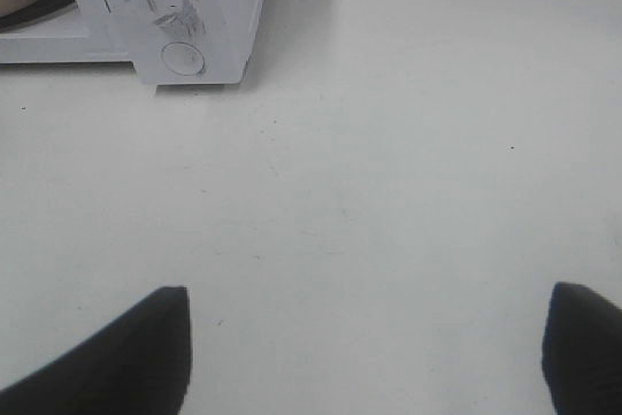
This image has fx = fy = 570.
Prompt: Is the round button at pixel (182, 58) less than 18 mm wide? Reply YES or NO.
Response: NO.

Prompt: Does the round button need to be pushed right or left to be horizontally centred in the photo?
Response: Right.

